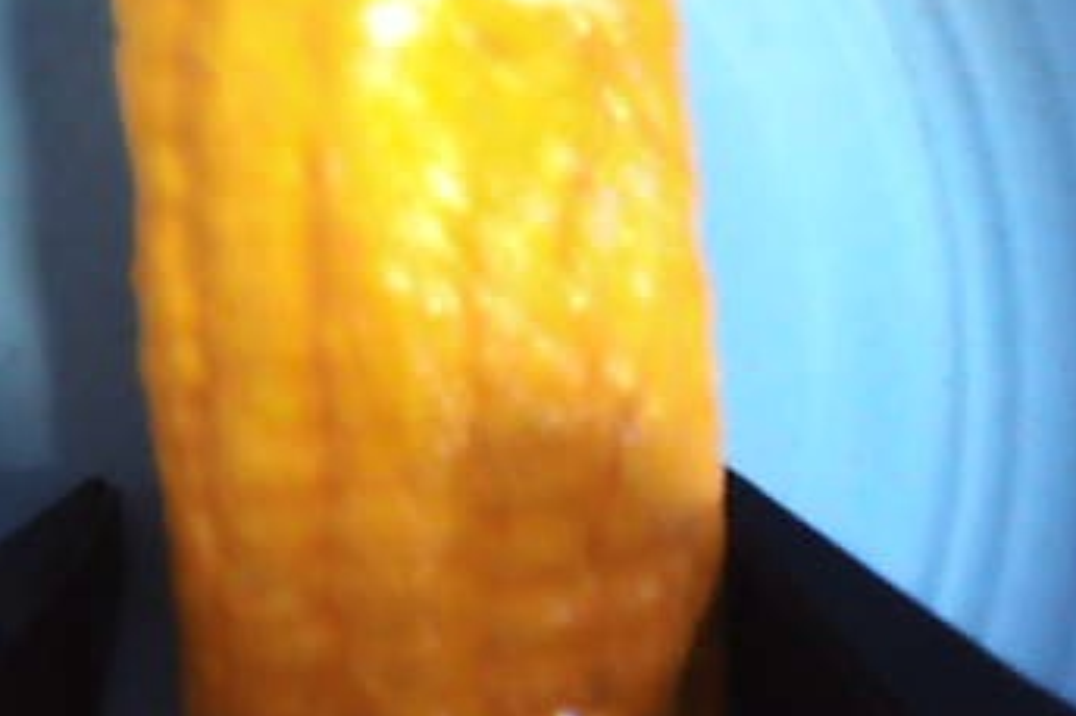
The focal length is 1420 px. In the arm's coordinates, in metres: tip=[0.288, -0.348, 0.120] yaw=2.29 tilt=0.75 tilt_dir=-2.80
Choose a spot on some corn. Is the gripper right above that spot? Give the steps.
Corn: at (430, 361)
Going straight down, the gripper lands at: (426, 515)
Error right in the image ≈ -0.009 m
Error up in the image ≈ 0.008 m
Image right, in the arm's axes = (cos(yaw), sin(yaw)) = (cos(2.29), sin(2.29)) = (-0.659, 0.752)
Image up, in the arm's axes = (-sin(yaw), cos(yaw)) = (-0.752, -0.659)
Move = error right * image right + error up * image up = -0.009 * (-0.659, 0.752) + 0.008 * (-0.752, -0.659) = (0.000, -0.012) m
Goal = tip + move = (0.288, -0.348) + (0.000, -0.012) = (0.288, -0.360) m
Length of the move = sqrt(0.000^2 + (-0.012)^2) = 0.012 m
Lined up (within 0.02 m)? 0.012 < 0.02, so yes
